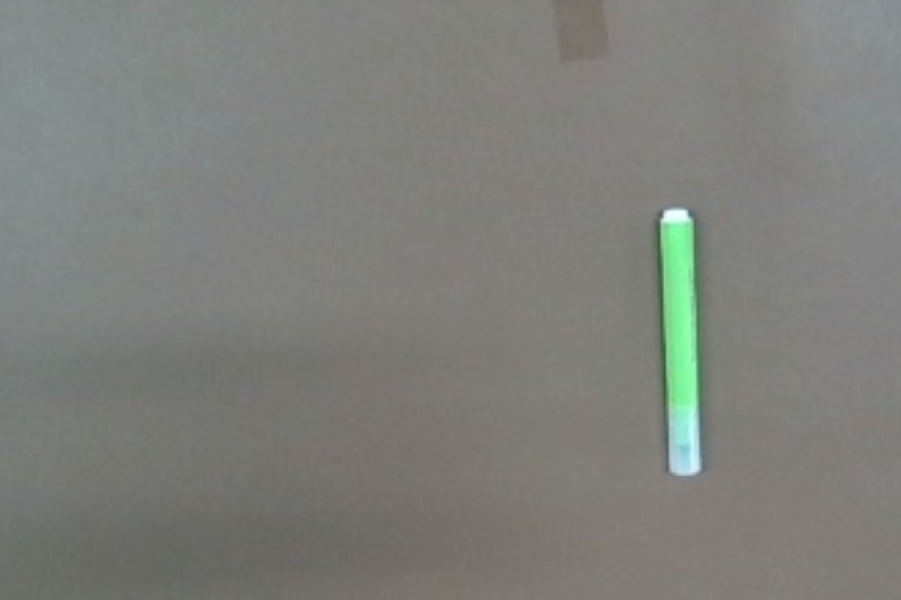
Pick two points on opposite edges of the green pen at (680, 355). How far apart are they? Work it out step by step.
Physical size ≈ 13.5 cm
Edges: (677, 208), (684, 476)
Size in pixels = sqrt((684 - 677)^2 + (476 - 208)^2) = 268 px
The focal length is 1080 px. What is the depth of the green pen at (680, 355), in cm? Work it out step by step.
Depth = focal length * physical size / size in pixels = 1080 * 13.5 / 268 = 54.4 cm
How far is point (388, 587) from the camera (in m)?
0.563
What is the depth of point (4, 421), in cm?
54.8
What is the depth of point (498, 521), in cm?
55.6
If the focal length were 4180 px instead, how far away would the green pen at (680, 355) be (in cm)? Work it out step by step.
Depth = focal length * physical size / size in pixels = 4180 * 13.5 / 268 = 210.6 cm
